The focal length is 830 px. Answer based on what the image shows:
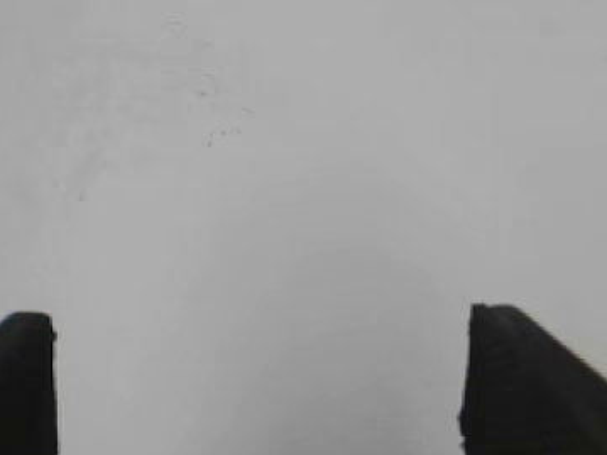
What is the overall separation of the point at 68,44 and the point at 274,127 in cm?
13.8

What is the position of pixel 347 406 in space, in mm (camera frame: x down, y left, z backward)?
(79, -19, -370)

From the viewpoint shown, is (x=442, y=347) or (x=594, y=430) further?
(x=442, y=347)

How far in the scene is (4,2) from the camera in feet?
1.65

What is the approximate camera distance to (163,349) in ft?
1.25

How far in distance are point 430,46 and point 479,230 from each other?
5.30 inches

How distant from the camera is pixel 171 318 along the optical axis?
38.9 cm

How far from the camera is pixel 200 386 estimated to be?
37.0cm

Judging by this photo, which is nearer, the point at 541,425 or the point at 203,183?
the point at 541,425

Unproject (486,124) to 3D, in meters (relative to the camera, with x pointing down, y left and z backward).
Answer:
(-0.058, -0.102, -0.468)

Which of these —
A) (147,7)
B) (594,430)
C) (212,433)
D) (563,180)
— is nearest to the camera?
(594,430)

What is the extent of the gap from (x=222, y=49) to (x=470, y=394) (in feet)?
1.31

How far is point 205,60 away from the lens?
0.48 metres

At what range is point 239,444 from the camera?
0.36 metres

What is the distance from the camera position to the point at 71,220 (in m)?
0.42

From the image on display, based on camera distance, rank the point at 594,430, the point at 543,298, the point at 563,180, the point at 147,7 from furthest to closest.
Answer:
the point at 147,7
the point at 563,180
the point at 543,298
the point at 594,430

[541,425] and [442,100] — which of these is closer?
[541,425]

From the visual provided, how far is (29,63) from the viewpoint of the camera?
1.563 feet

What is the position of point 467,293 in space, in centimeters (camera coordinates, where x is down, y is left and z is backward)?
(3.2, -7.9, -40.6)

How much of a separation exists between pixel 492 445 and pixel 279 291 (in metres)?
0.29

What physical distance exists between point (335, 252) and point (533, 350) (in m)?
0.31

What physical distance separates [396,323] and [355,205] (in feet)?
0.23

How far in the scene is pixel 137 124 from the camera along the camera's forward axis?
1.493 ft
